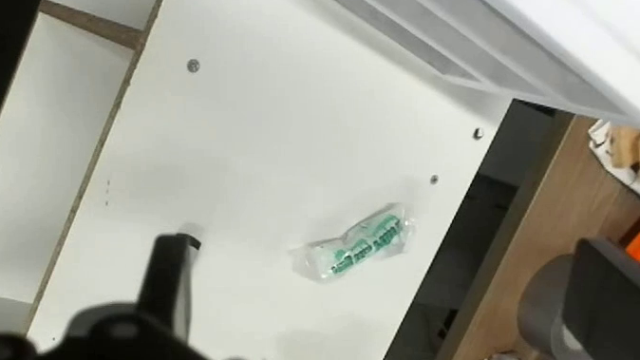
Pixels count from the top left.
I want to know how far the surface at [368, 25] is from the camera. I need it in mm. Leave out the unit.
477

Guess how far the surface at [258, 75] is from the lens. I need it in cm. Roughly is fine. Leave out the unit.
45

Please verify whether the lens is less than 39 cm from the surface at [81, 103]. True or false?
False.

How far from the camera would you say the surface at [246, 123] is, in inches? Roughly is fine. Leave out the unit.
18

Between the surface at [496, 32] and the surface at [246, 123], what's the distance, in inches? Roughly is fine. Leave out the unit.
7

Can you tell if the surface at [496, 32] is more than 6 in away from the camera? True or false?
True.

